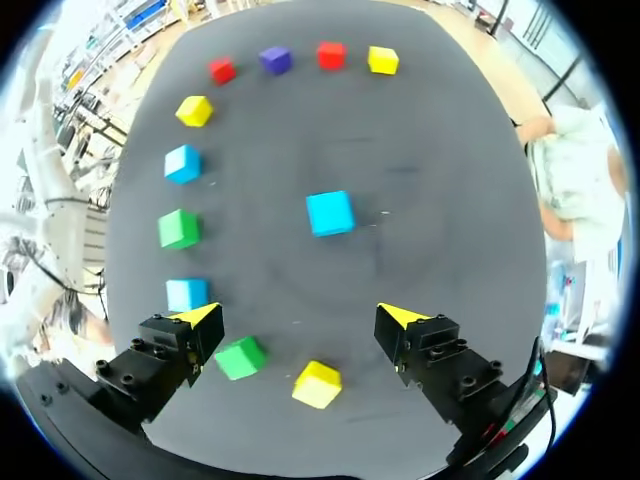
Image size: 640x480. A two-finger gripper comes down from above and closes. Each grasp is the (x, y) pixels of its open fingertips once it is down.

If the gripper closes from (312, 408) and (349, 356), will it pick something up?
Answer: Yes

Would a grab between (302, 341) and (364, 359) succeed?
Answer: No

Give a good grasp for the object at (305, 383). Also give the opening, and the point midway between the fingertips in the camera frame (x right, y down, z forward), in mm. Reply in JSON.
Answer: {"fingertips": [[291, 368], [342, 389]], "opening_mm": 54, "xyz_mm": [10, 137, 162]}

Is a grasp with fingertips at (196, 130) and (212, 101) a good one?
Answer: Yes

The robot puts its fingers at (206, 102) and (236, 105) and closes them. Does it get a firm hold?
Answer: No

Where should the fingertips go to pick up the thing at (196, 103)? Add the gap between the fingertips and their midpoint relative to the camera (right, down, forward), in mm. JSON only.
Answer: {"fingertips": [[183, 136], [211, 96]], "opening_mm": 71, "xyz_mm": [-145, -156, 221]}

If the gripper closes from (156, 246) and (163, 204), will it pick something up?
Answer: No

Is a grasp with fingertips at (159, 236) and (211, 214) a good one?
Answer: Yes

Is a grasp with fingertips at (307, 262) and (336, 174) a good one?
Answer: Yes

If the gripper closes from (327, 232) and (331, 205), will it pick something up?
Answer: No

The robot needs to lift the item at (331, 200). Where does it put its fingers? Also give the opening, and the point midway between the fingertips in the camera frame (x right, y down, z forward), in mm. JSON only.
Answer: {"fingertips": [[299, 223], [360, 212]], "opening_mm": 54, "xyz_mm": [21, -13, 184]}

